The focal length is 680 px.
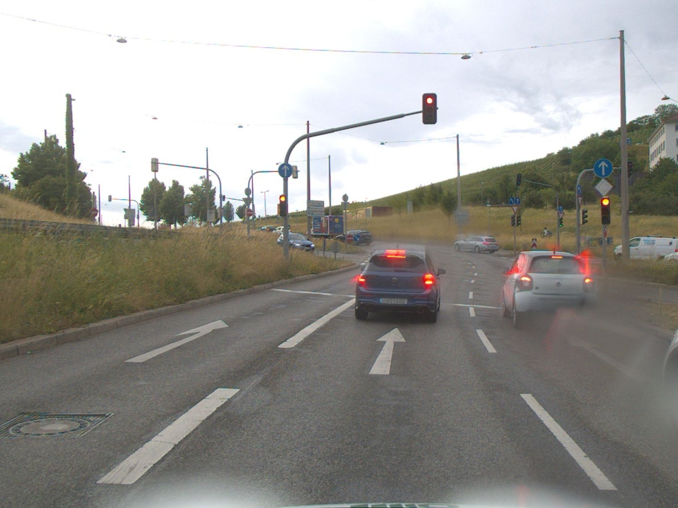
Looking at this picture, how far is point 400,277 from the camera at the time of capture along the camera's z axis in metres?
14.0

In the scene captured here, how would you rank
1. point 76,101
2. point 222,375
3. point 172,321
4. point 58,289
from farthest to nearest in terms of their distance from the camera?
point 76,101
point 172,321
point 58,289
point 222,375

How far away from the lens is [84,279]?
12.9 m

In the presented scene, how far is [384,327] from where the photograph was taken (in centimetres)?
1349

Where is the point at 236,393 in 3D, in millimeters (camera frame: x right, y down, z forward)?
(-1079, 1404, 7275)

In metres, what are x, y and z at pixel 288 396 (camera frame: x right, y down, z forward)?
(-0.52, 1.41, 7.12)

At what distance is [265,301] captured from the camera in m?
18.2

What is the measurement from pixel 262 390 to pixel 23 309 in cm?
463

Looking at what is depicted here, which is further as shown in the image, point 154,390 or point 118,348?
point 118,348

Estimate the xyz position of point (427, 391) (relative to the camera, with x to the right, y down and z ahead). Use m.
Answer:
(0.96, 1.41, 7.34)

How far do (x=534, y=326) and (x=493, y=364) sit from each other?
5057 mm

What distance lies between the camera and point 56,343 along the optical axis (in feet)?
33.8

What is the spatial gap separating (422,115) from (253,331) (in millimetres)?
14439

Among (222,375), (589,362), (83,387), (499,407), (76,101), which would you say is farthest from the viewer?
(76,101)

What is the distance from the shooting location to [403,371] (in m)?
8.55

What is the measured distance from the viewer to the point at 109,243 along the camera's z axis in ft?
57.0

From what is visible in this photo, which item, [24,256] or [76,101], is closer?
[24,256]

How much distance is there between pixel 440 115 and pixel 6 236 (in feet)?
52.7

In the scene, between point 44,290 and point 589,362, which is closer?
point 589,362

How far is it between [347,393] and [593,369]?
11.9 ft

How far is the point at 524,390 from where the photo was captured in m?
7.52

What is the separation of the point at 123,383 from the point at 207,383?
94 cm

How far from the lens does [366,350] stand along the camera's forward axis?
10.3m
